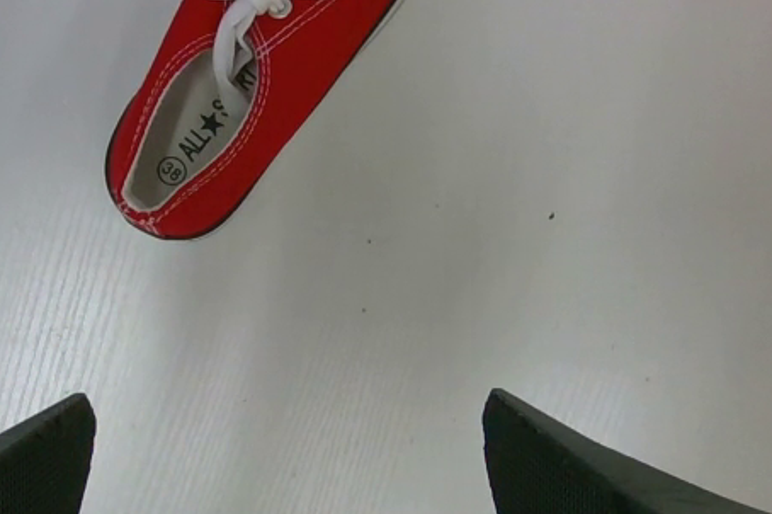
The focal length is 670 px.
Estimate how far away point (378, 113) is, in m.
0.33
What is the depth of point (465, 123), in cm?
33.7
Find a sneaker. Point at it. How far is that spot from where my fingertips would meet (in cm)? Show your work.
Where the fingertips would meet: pixel (282, 406), depth ≈ 14.9 cm
Sneaker: pixel (266, 55), depth ≈ 26.2 cm
Ahead = object depth - fingertip depth = 26.2 - 14.9 = 11.3 cm
Right of the fingertips ≈ -0.8 cm
Down from the fingertips ≈ -12.4 cm
Distance = √(ahead² + right² + down²) = √(11.3² + (-0.8)² + (-12.4)²) = 16.8 cm
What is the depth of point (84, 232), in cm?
31.4
